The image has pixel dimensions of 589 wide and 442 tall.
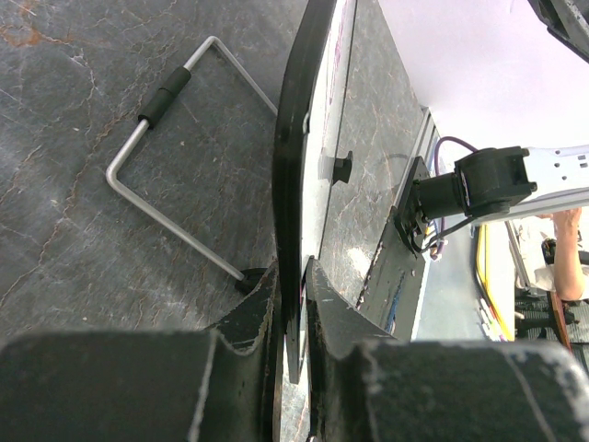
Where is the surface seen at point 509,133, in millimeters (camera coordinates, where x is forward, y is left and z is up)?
(755, -441, 185)

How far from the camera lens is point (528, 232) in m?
1.44

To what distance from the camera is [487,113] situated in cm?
73.7

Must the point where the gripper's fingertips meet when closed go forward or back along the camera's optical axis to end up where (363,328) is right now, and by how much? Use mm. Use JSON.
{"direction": "back", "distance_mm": 60}

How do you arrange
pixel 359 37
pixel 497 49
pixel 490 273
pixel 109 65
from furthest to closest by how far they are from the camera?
pixel 490 273 → pixel 497 49 → pixel 359 37 → pixel 109 65

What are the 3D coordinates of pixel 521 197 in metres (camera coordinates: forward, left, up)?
(0.460, -0.284, 0.031)

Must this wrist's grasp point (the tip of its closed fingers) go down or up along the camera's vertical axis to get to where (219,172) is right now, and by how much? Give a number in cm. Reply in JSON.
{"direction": "up", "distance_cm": 5.3}

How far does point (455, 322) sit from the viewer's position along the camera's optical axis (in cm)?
60.3

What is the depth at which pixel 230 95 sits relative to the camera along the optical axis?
275 mm

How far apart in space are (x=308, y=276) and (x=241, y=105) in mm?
192

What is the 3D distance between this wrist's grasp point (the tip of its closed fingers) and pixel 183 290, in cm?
9.0

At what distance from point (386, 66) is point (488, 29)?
209mm

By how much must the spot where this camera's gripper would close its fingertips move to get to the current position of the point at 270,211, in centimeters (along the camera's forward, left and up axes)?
(13.5, 2.1, 2.8)

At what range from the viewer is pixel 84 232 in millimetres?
171

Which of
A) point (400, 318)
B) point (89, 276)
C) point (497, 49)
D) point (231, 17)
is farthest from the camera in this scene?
point (497, 49)

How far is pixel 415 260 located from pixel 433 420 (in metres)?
0.50

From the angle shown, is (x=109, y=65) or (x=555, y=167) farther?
(x=555, y=167)

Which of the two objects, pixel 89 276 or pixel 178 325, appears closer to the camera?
pixel 89 276

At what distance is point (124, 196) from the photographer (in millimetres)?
191

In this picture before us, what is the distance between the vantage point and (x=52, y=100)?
0.17m

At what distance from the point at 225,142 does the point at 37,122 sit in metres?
0.12

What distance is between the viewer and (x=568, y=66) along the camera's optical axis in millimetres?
634

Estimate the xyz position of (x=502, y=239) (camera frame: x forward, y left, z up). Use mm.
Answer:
(1068, -604, -54)

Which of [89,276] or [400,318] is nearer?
[89,276]

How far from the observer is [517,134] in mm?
750

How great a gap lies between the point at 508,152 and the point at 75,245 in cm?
48.2

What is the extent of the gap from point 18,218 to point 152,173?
0.231ft
